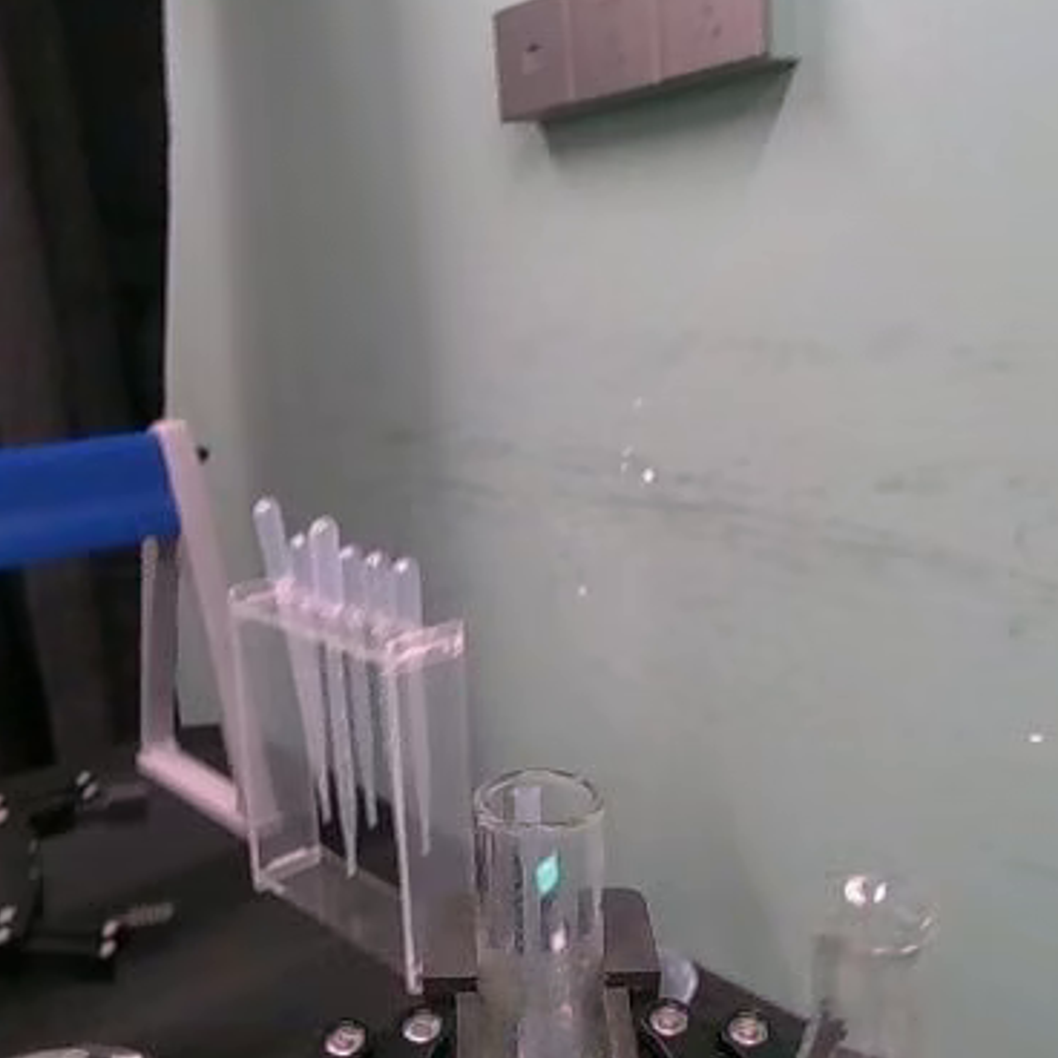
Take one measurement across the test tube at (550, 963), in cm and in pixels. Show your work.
True size ≈ 1.6 cm
Endpoints: (478, 966), (602, 962)
Apparent size = sqrt((602 - 478)^2 + (966 - 962)^2) = 124 px
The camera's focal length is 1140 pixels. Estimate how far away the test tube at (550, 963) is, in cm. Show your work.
Distance = focal length * true size / apparent size = 1140 * 1.6 / 124 = 14.7 cm
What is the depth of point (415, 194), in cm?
110.9
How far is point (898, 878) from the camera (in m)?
0.814
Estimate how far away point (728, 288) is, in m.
0.840
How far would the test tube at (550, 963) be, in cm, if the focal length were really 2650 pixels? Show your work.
Distance = focal length * true size / apparent size = 2650 * 1.6 / 124 = 34.2 cm
